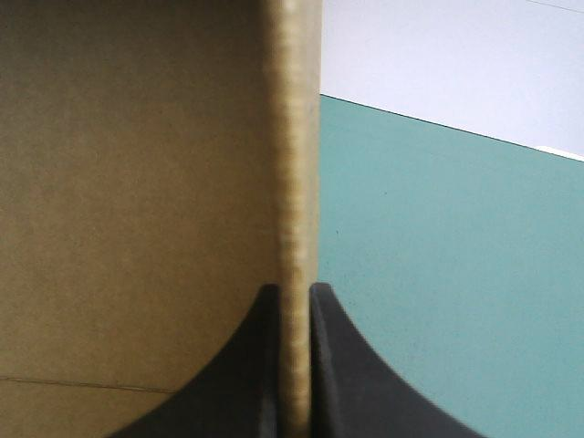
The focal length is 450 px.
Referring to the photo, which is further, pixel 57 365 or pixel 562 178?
pixel 562 178

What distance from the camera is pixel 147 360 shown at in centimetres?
18.1

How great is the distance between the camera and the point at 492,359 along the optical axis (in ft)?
1.585

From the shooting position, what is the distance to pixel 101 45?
6.02 inches

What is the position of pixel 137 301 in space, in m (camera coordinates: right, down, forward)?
(-0.059, 0.040, 0.176)

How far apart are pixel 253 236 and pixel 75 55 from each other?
3.44 inches

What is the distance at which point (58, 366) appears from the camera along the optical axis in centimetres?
18.5

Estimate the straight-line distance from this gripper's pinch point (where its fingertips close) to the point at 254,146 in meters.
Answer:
0.060

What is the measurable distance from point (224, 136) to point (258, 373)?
0.094 m

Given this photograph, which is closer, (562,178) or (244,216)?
(244,216)

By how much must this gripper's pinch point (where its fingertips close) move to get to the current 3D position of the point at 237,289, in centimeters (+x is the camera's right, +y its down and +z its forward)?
(-2.1, 0.3, 4.8)

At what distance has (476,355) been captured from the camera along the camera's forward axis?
48.4 centimetres

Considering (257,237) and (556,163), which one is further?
(556,163)

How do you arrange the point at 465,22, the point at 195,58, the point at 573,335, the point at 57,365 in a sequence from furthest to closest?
the point at 465,22 → the point at 573,335 → the point at 57,365 → the point at 195,58

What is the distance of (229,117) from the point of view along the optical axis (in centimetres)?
15.1

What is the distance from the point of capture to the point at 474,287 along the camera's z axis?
52.3 cm

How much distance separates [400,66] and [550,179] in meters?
0.252

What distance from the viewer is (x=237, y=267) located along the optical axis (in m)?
0.168

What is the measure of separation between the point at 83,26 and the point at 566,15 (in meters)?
0.640

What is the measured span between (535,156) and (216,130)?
59.3 cm

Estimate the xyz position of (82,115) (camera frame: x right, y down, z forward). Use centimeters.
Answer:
(-7.4, -2.9, 16.1)

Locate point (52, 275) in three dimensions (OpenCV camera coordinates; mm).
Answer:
(-93, 30, 178)

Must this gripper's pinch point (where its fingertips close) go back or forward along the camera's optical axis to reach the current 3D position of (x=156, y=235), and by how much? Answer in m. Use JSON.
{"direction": "forward", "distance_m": 0.046}

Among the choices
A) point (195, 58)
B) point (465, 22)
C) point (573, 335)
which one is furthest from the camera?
point (465, 22)

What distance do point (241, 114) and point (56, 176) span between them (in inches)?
2.98

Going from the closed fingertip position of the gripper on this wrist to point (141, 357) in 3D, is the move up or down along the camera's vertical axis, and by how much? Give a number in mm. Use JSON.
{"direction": "down", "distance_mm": 31}

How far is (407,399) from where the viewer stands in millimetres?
70
